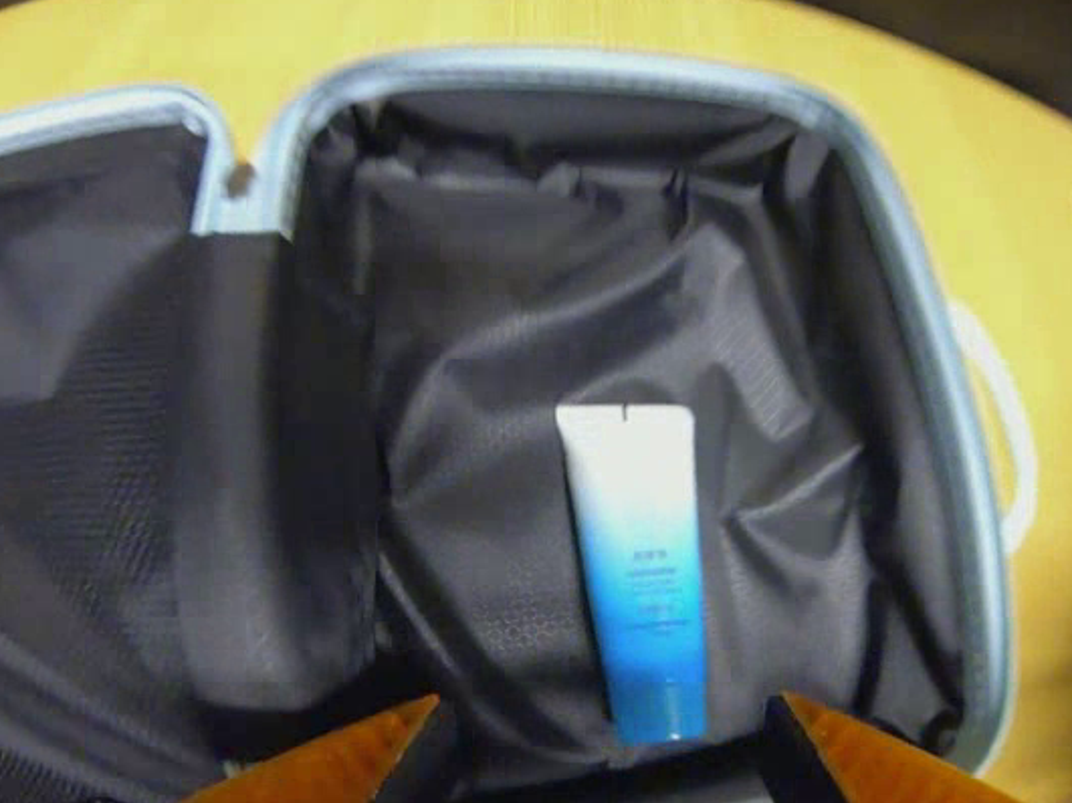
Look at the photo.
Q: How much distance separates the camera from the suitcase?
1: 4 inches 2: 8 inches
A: 2
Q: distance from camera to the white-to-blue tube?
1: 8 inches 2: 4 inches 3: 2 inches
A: 1
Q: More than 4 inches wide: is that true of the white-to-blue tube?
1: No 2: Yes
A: 1
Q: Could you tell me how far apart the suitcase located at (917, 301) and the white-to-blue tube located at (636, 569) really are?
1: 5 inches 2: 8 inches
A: 1
